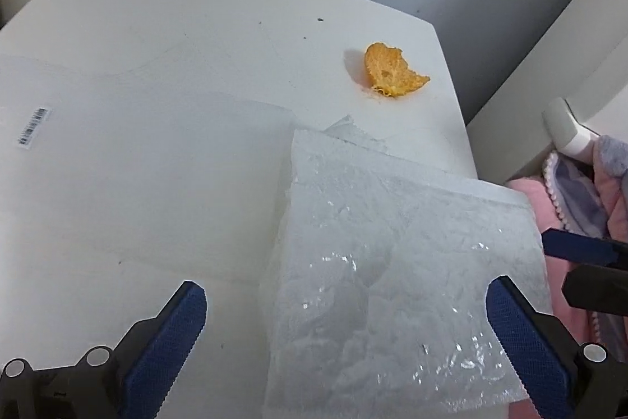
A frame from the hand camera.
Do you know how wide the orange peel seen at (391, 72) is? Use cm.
Around 4.2 cm
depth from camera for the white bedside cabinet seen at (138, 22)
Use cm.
Around 18.6 cm
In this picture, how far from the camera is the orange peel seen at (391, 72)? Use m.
Around 0.219 m
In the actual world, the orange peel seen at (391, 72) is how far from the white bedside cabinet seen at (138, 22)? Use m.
Around 0.179 m
